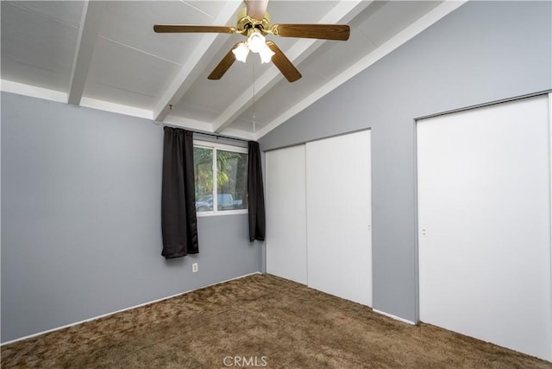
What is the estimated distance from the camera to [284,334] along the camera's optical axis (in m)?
2.20

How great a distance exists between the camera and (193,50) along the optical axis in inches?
86.4

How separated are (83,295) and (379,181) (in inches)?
129

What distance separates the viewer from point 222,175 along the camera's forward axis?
3.67 meters

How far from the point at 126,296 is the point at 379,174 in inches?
122

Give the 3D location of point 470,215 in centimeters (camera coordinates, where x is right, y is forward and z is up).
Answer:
(171, 213, -27)

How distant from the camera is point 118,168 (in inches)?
107

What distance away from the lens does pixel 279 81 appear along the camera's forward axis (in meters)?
2.91

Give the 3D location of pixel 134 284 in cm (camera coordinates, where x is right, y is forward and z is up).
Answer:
(-162, 279, -115)

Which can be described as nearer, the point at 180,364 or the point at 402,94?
the point at 180,364

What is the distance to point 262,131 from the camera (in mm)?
3945

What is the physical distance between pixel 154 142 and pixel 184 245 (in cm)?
133

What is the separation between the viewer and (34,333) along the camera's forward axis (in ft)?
7.28

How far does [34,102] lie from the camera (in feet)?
7.47

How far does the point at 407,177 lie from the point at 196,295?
9.34 feet

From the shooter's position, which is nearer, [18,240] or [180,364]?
[180,364]

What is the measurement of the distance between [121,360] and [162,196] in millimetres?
1618

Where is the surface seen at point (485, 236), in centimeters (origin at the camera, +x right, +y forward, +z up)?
(177, 206, -44)

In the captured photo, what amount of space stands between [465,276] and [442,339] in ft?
1.90

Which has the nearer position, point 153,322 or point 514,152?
point 514,152

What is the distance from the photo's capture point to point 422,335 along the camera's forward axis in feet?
7.06
